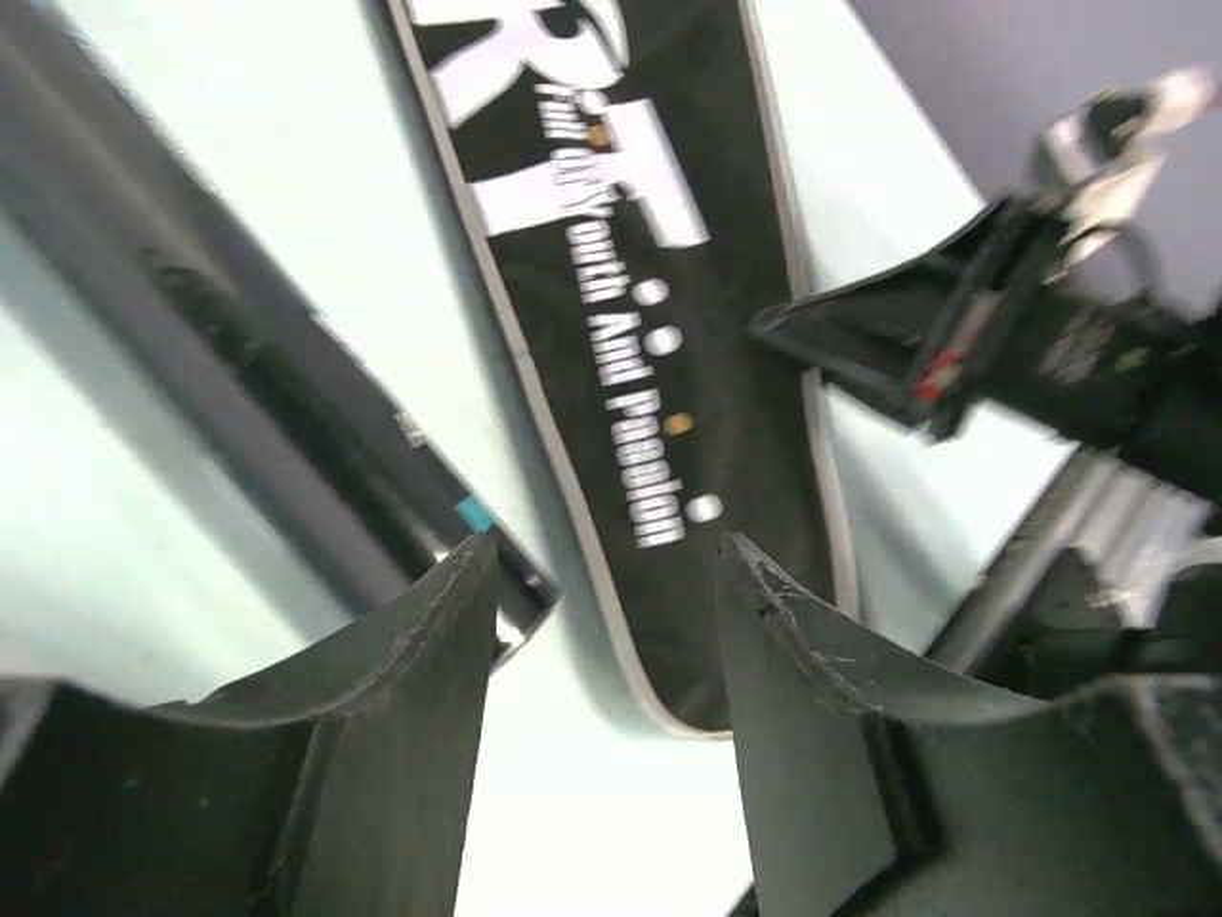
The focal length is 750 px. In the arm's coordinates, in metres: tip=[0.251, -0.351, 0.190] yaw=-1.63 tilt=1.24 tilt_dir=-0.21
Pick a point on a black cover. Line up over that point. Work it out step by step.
Black cover: at (625, 209)
Where the gripper would land: (431, 631)
Error right in the image ≈ 0.069 m
Error up in the image ≈ 0.197 m
Image right, in the arm's axes = (cos(yaw), sin(yaw)) = (cos(-1.63), sin(-1.63)) = (-0.059, -0.998)
Image up, in the arm's axes = (-sin(yaw), cos(yaw)) = (0.998, -0.059)
Move = error right * image right + error up * image up = 0.069 * (-0.059, -0.998) + 0.197 * (0.998, -0.059) = (0.193, -0.080) m
Target = tip + move = (0.251, -0.351) + (0.193, -0.080) = (0.444, -0.431) m
Length of the move = sqrt(0.193^2 + (-0.080)^2) = 0.209 m
Lined up before moving (within 0.02 m)? 0.209 >= 0.02, so no
